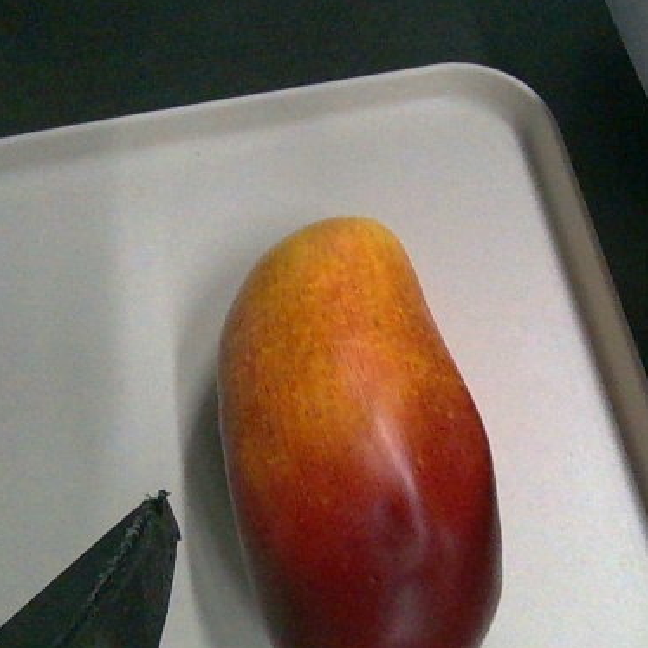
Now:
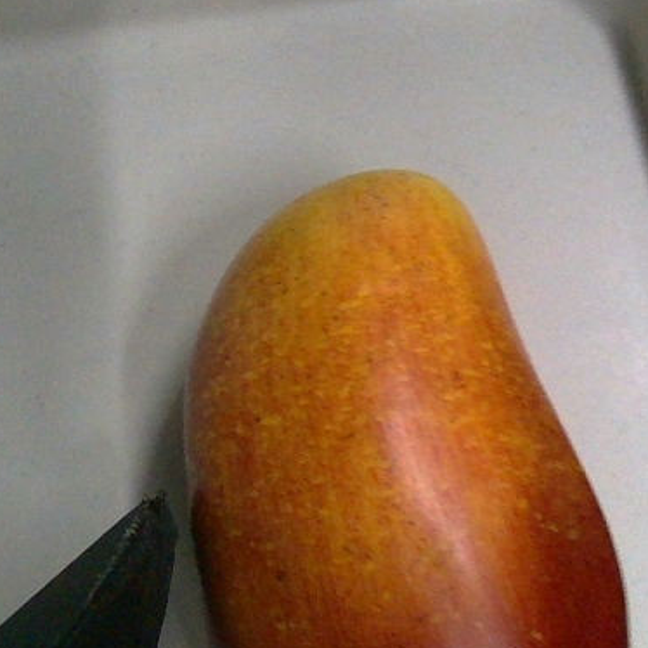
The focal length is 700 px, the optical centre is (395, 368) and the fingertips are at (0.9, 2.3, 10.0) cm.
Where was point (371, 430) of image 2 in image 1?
[323, 350]
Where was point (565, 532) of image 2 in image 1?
[445, 413]
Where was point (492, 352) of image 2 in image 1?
[402, 313]
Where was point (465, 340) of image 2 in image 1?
[383, 305]
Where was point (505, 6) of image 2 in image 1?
[437, 113]
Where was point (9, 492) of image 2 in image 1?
[97, 447]
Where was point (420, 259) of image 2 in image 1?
[357, 261]
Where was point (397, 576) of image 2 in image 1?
[336, 426]
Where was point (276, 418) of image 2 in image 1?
[269, 348]
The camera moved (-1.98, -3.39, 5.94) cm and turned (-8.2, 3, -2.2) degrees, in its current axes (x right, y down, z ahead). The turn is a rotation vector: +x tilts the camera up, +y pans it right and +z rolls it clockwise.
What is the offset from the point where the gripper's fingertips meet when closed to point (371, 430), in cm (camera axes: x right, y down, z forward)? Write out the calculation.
Same point in image 1: (323, 350)
Lens distortion: small
With the camera's turn undone = (323, 350) rotated by (8.2, -3, 2.2) degrees = (287, 245)
Disparity in y = 245 - 430 = -185 px
Pixels from centre = 245 - 368 = -123 px
Depth = (focal length × move down - pixels from centre × move ahead) / disparity = (700 × (-3.39) - (-123) × 5.94) / (-185) = (-2373 - (-730.62)) / (-185) = -1642.38 / (-185) = 8.9 cm
Right of the camera = (x - centre x) × depth / focal length = (371 - 395) × 8.9 / 700 = -0.3 cm
Down from the camera = (y - centre y) × depth / focal length = (430 - 368) × 8.9 / 700 = 0.8 cm
From the fingertips = (right, down, depth) - fingertips = (-0.3, 0.8, 8.9) - (0.9, 2.3, 10.0) = (-1.2, -1.5, -1.1) cm
Between the fingers? no
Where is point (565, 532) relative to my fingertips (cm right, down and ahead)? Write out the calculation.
Same point in image 1: (445, 413)
Lens distortion: small
With the camera's turn undone = (445, 413) rotated by (8.2, -3, 2.2) degrees = (408, 314)
Disparity in y = 314 - 532 = -218 px
Pixels from centre = 314 - 368 = -54 px
Depth = (focal length × move down - pixels from centre × move ahead) / disparity = (700 × (-3.39) - (-54) × 5.94) / (-218) = (-2373 - (-320.76)) / (-218) = -2052.24 / (-218) = 9.4 cm
Right of the camera = (x - centre x) × depth / focal length = (565 - 395) × 9.4 / 700 = 2.3 cm
Down from the camera = (y - centre y) × depth / focal length = (532 - 368) × 9.4 / 700 = 2.2 cm
From the fingertips = (right, down, depth) - fingertips = (2.3, 2.2, 9.4) - (0.9, 2.3, 10.0) = (1.4, -0.1, -0.6) cm
Between the fingers? yes
